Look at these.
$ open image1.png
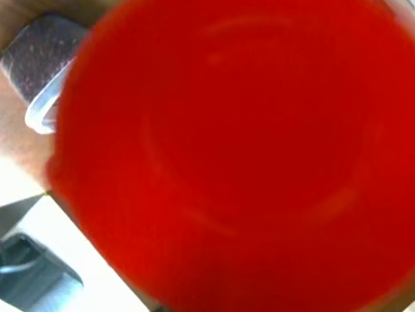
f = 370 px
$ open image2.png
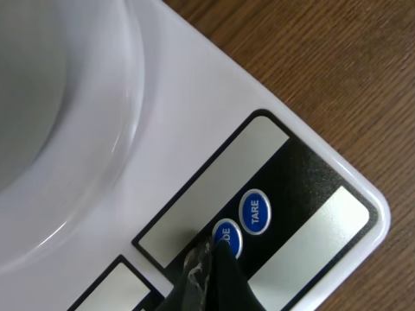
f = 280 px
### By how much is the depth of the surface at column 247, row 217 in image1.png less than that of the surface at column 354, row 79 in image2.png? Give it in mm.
34 millimeters

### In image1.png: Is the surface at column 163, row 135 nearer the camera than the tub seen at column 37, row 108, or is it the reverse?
The surface at column 163, row 135

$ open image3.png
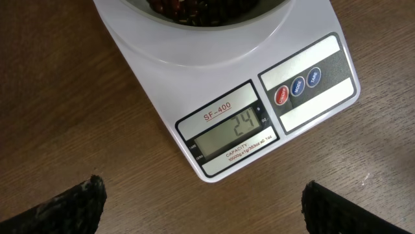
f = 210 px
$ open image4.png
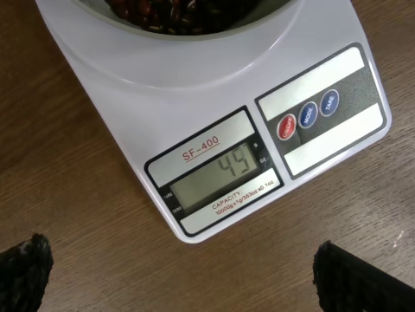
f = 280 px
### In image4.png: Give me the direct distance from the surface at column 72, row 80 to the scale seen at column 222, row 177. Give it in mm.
110 millimeters

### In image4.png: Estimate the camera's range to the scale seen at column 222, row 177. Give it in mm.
169 millimeters

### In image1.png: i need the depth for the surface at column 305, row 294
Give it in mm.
73 millimeters

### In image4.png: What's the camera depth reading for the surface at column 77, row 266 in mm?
183 millimeters

